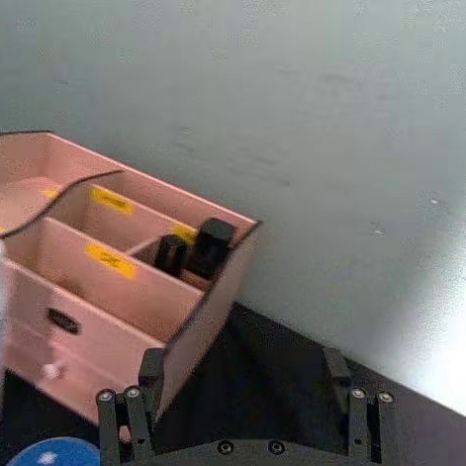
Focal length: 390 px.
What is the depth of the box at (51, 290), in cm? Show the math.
Real size ≈ 23.6 cm
Edges: (16, 373), (108, 158)
Size in the image = sqrt((108 - 16)^2 + (373 - 158)^2) = 234 px
Distance from the camera = focal length * real size / size in the image = 390 * 23.6 / 234 = 39.3 cm
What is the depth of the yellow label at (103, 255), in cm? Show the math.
Real size ≈ 5.0 cm
Edges: (86, 246), (136, 273)
Size in the image = sqrt((136 - 86)^2 + (273 - 246)^2) = 57 px
Distance from the camera = focal length * real size / size in the image = 390 * 5.0 / 57 = 34.2 cm
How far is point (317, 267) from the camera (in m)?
0.468
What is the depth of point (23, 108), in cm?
56.6
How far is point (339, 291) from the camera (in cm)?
46.6
